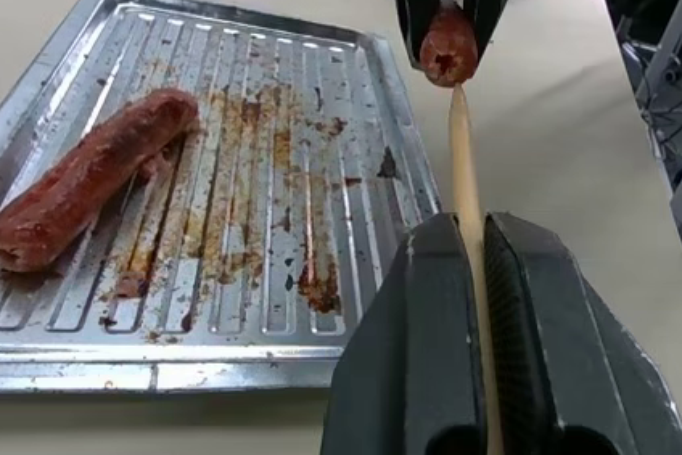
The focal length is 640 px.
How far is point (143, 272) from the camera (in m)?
0.17
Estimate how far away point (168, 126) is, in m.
0.22
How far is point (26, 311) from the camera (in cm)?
15.4
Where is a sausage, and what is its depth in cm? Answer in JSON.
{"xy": [29, 233], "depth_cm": 16.0}
